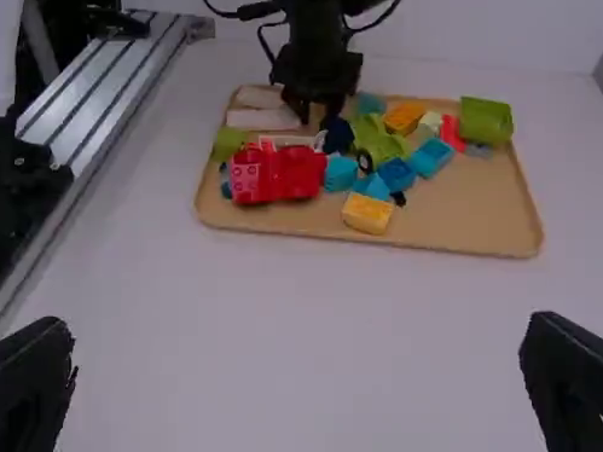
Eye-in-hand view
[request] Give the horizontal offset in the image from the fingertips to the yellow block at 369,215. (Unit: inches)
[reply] 2.9 right
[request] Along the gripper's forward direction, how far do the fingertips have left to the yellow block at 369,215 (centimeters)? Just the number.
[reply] 35.4
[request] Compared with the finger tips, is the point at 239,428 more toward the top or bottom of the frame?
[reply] bottom
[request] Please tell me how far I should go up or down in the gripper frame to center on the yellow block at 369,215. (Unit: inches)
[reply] 7.4 down
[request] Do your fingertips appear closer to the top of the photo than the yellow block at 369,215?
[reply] no
